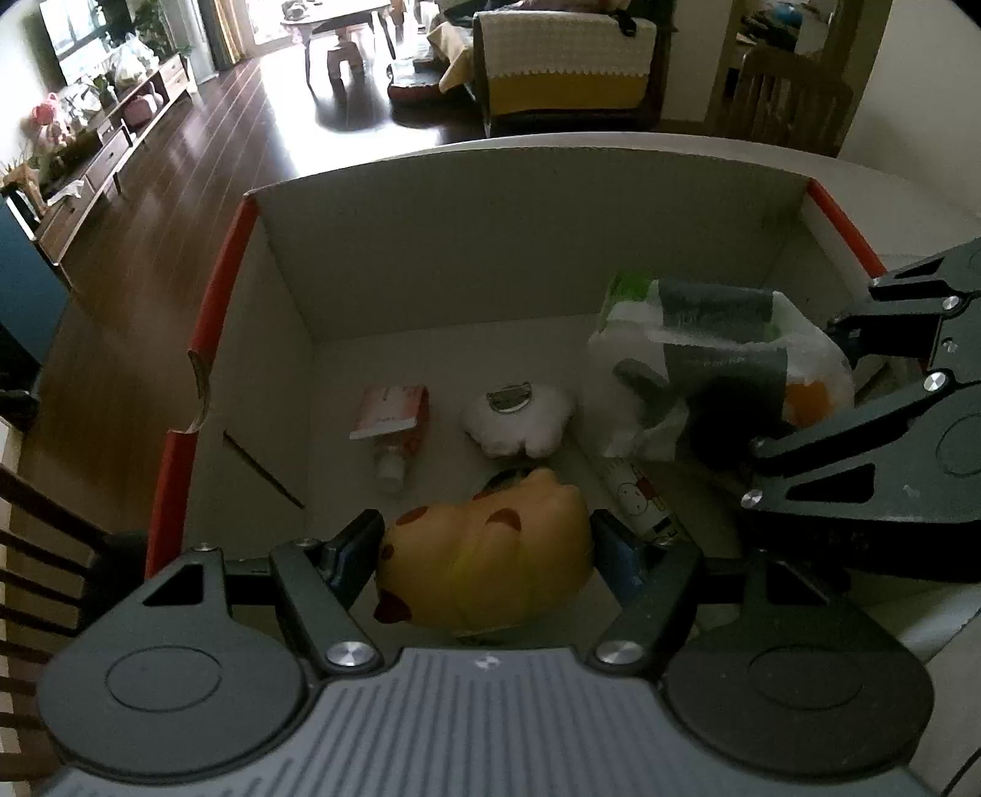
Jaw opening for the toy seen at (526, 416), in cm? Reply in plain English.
Roughly 4.6 cm.
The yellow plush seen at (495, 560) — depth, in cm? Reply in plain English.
12.6 cm from the camera.
